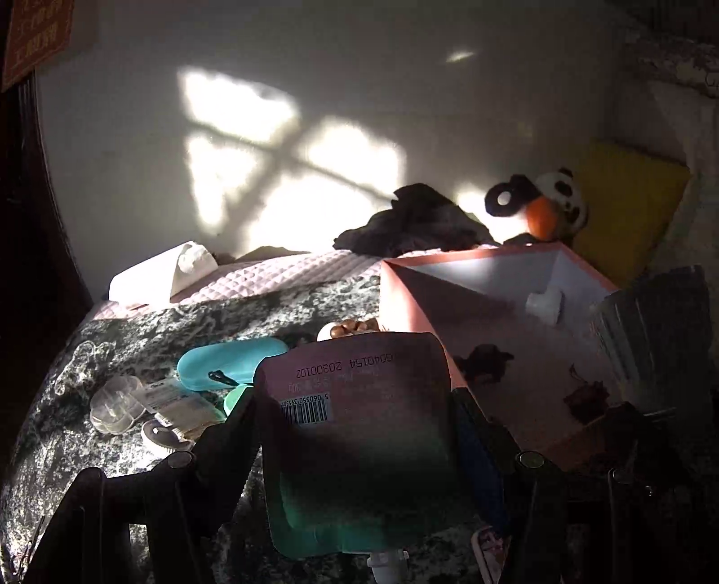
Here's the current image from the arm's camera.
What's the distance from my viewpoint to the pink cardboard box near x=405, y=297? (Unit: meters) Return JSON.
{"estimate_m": 0.36}

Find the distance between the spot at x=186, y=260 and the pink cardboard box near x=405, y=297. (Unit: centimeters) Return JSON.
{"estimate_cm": 45}

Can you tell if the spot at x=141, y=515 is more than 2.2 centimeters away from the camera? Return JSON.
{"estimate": true}

